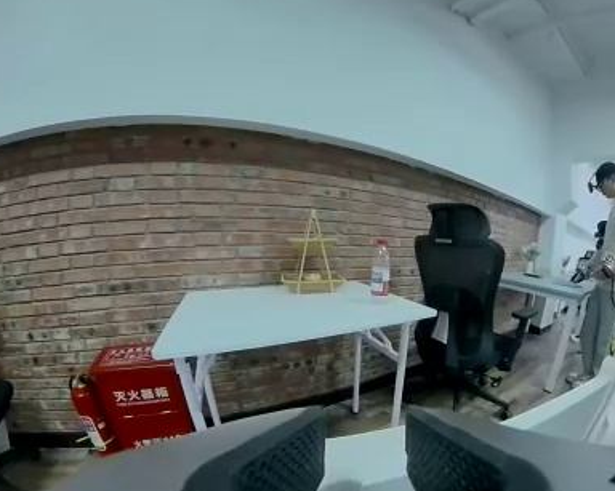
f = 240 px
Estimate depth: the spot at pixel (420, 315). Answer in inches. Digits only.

26.4

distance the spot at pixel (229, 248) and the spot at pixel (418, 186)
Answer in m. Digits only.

1.113

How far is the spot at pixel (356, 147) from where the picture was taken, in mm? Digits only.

1169

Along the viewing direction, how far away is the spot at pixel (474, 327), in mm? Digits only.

891

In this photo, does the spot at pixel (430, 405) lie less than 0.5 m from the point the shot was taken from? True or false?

False.

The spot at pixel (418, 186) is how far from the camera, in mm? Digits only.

1380

